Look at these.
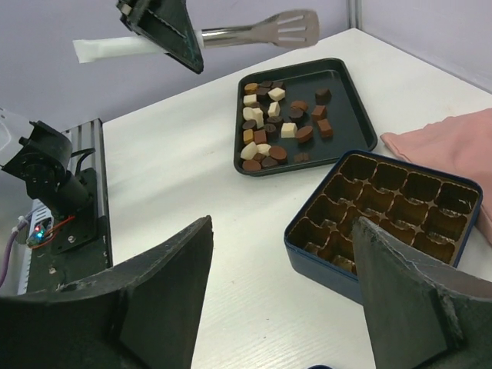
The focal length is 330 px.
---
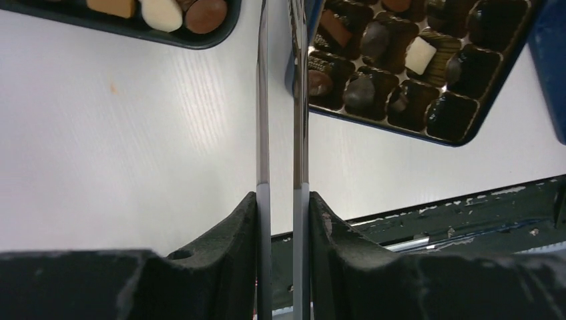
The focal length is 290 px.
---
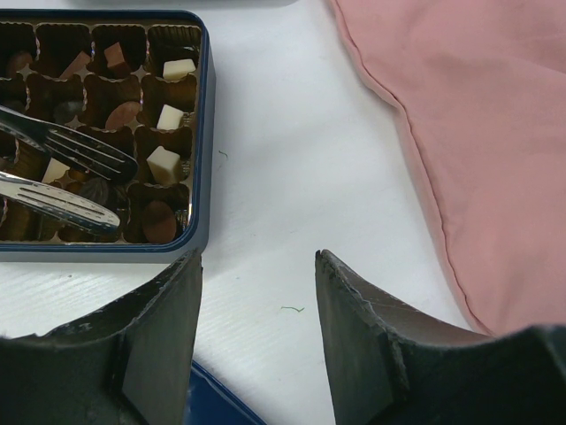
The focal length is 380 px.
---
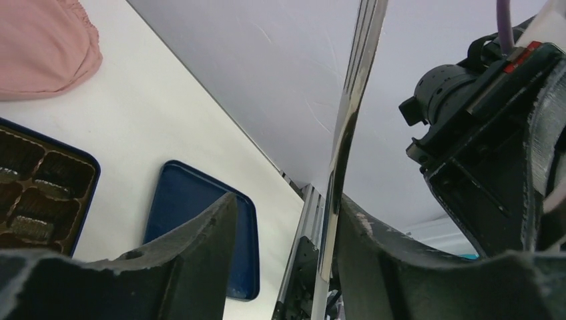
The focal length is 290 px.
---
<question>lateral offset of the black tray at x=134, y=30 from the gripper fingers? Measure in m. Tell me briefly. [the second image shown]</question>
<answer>Around 0.122 m left.</answer>
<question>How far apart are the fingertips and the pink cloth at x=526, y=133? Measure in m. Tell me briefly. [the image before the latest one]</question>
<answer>Around 0.265 m, I'd say.</answer>
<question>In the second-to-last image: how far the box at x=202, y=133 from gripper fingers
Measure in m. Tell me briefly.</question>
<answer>Estimated at 0.141 m.</answer>
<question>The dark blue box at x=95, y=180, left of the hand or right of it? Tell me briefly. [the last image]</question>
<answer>Should be left.</answer>
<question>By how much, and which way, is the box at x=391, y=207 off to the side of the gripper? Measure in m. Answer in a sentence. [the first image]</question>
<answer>It comes to 0.134 m right.</answer>
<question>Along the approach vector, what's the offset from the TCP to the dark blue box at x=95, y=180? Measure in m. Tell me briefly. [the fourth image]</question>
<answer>Looks like 0.086 m.</answer>
